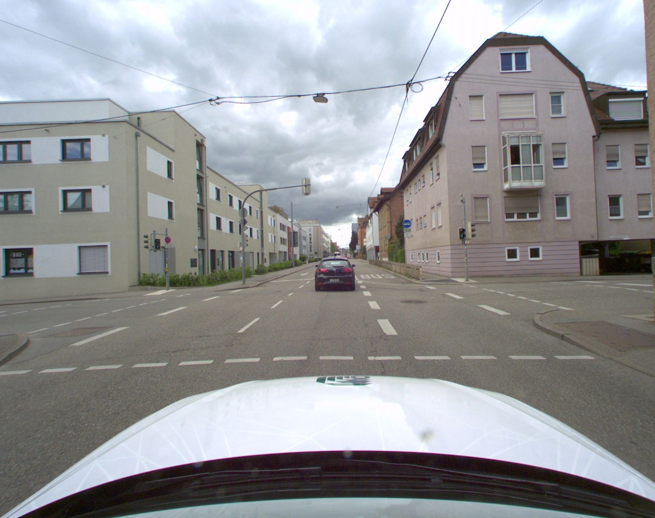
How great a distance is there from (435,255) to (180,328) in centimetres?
1685

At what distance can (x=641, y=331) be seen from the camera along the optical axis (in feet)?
18.1

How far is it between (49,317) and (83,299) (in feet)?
23.3

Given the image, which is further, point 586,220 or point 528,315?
point 586,220

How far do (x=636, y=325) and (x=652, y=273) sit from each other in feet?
3.29

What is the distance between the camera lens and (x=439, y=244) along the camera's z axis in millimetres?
20022

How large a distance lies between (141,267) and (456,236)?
1846cm

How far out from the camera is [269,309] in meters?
9.68

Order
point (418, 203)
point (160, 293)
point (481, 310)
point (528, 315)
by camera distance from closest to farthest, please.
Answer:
point (528, 315), point (481, 310), point (160, 293), point (418, 203)

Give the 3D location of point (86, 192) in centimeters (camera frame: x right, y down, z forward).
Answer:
(-1366, -376, 1916)

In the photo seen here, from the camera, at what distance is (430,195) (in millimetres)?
21560

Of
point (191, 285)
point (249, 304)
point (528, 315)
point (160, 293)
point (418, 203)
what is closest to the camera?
point (528, 315)

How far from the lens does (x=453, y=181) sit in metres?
17.9

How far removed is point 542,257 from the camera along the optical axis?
17.7 metres

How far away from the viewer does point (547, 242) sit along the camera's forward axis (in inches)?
693

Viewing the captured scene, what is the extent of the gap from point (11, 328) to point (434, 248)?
64.8ft

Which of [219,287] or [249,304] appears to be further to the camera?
[219,287]

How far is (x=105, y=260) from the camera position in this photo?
62.8 ft

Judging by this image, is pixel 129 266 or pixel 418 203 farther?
pixel 418 203

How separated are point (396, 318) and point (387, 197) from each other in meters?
36.1

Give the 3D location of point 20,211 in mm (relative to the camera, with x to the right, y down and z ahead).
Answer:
(-17487, -2702, 19384)

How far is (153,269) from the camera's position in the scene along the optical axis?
854 inches

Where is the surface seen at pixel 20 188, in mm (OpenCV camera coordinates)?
(-17376, -3975, 19229)
